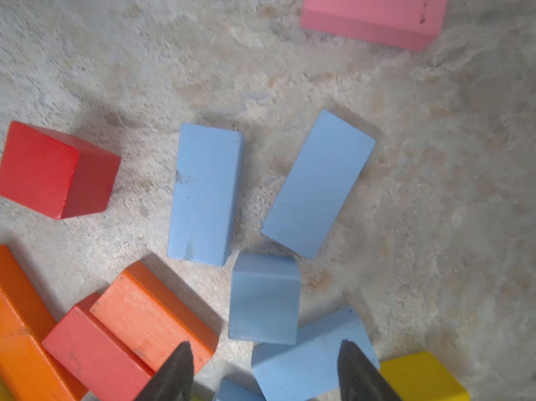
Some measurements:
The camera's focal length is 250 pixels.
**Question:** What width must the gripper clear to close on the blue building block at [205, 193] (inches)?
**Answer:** roughly 1.2 inches

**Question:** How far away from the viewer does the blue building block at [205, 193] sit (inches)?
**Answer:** Around 4.8 inches.

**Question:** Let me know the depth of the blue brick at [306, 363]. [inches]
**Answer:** Roughly 5.1 inches.

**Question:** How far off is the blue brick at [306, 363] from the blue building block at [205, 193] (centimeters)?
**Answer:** Roughly 9.6 centimeters.

